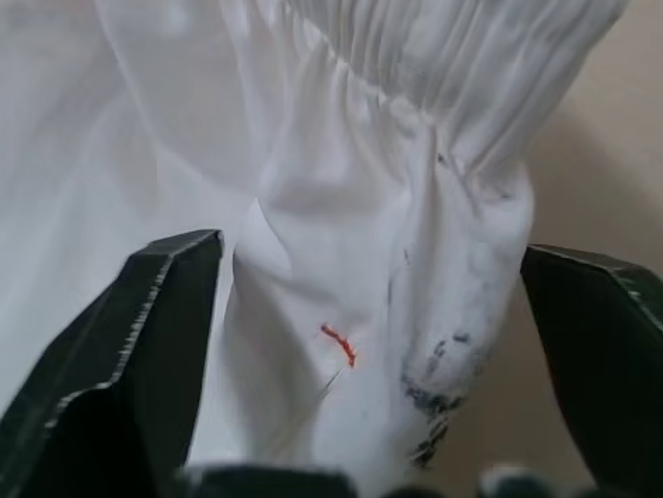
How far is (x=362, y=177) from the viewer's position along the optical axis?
87 millimetres

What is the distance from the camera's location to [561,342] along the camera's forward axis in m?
0.078

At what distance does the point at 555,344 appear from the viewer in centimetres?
7.9

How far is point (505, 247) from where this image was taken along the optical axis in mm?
71

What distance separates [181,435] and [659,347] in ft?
0.195

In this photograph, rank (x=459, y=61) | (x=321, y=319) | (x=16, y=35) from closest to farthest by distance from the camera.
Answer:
(x=459, y=61) < (x=321, y=319) < (x=16, y=35)

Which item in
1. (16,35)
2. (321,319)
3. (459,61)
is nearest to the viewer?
(459,61)

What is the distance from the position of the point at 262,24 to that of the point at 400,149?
3.6cm

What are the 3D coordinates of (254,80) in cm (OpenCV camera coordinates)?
(-1.4, -3.1, 10.0)

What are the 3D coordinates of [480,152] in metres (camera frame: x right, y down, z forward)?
(0.019, -0.013, 0.071)

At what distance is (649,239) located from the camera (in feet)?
0.382

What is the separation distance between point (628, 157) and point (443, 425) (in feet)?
0.280

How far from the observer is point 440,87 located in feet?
0.237

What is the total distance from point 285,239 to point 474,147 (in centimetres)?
3.8

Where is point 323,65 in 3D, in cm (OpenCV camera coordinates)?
(-0.1, -2.9, 8.6)

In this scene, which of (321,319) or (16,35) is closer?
(321,319)

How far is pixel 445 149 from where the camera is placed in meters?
0.074

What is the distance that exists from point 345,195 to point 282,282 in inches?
0.80

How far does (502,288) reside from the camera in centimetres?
7.1

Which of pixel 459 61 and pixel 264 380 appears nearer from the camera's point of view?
pixel 459 61

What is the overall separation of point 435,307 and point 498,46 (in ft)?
0.109

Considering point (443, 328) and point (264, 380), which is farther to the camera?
point (264, 380)

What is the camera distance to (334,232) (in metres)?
0.091
